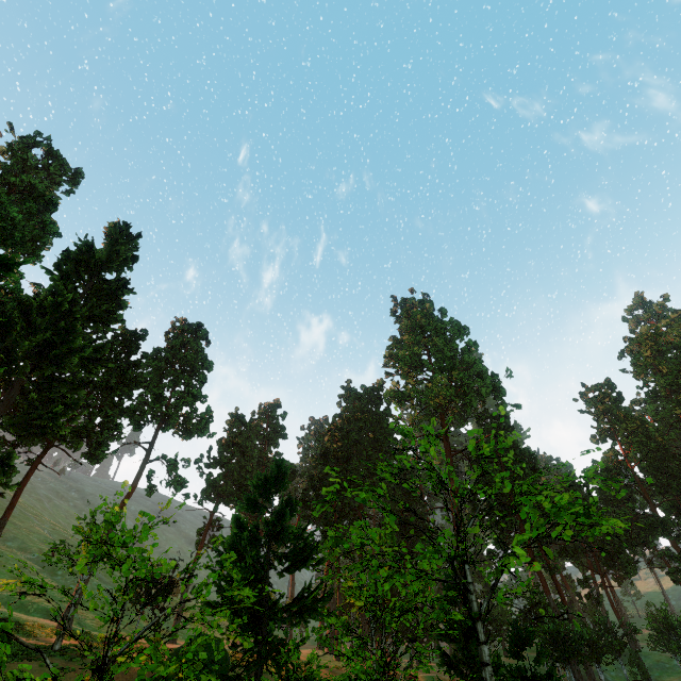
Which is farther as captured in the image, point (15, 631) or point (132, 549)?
point (15, 631)

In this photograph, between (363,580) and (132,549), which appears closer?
(132,549)

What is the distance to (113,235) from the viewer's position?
3444 centimetres

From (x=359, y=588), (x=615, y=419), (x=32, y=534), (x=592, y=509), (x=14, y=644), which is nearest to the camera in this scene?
(x=592, y=509)

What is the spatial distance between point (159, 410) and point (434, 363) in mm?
36912

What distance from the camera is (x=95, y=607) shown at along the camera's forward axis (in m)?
6.48

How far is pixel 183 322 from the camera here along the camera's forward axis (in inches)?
1624

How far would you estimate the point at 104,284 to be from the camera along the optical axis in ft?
98.1

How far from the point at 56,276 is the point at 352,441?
4220cm

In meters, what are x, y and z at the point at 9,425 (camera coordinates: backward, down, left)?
(-22.83, 5.67, 22.22)

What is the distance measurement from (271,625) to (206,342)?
1388 inches

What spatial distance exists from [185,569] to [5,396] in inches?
982

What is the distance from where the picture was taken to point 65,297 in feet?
84.0

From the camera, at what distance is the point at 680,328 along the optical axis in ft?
200

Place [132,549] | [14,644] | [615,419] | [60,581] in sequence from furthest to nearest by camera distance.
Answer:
[615,419]
[60,581]
[14,644]
[132,549]

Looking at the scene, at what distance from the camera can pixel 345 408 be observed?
59.4m

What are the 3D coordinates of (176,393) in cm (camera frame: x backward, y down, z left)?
(-3791, 586, 1830)

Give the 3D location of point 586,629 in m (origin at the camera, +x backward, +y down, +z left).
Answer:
(-34.62, 29.38, -25.05)

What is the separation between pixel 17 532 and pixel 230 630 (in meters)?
57.6

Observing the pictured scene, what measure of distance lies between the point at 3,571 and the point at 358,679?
1664 inches

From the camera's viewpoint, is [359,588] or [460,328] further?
[460,328]

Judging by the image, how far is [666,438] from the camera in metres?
50.4

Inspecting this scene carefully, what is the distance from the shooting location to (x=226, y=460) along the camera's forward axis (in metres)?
39.5
